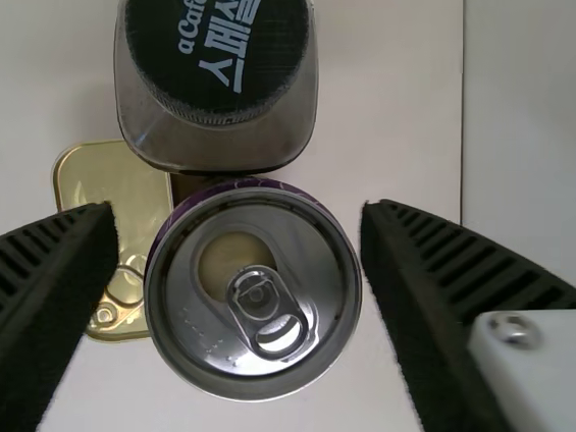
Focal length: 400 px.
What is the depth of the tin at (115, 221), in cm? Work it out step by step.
Actual size ≈ 9.9 cm
Edges: (105, 141), (132, 339)
Size in pixels = √((132 − 105)² + (339 − 141)²) = 200 px
Depth = focal length × actual size ÷ size in pixels = 400 × 9.9 ÷ 200 = 19.8 cm
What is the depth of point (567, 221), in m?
0.192
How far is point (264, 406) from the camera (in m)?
0.258
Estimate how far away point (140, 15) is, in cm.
8.0
